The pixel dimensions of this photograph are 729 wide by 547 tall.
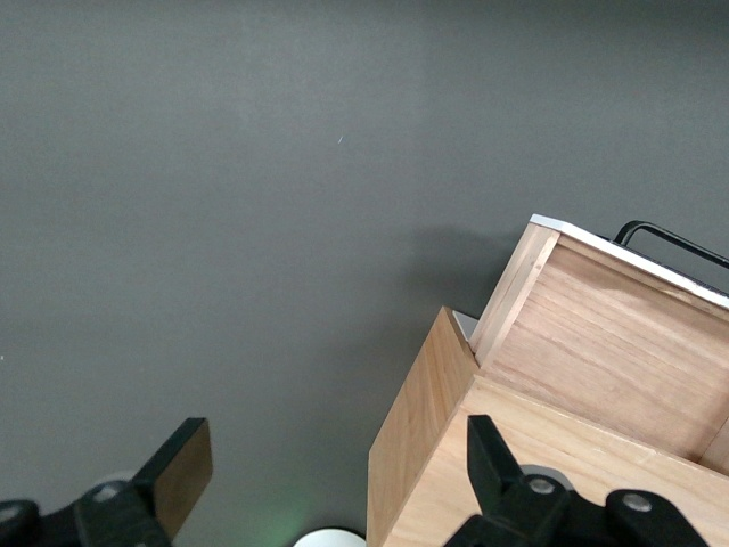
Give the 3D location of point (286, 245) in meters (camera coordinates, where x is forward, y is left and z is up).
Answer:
(0.584, 0.108, 0.043)

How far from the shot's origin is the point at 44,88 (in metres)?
0.537

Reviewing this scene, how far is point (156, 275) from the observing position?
0.600m

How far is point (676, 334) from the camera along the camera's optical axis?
1.523 ft

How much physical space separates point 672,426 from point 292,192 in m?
0.525

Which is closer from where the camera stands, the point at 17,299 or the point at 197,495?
the point at 197,495

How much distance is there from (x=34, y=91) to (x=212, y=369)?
0.418 meters

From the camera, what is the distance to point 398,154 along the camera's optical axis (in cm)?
54.8

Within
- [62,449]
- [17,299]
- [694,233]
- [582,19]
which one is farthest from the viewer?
[62,449]

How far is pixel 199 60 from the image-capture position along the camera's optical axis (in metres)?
0.524

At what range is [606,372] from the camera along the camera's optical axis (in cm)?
47.9

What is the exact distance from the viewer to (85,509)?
0.328ft

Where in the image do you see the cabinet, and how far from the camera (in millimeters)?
[548,455], 418 millimeters

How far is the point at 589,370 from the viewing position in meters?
0.479

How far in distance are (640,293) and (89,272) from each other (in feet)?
2.237

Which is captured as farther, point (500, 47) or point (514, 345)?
point (500, 47)

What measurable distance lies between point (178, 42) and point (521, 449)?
1.921ft

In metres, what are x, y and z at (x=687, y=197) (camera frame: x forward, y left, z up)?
(0.553, -0.404, 0.102)
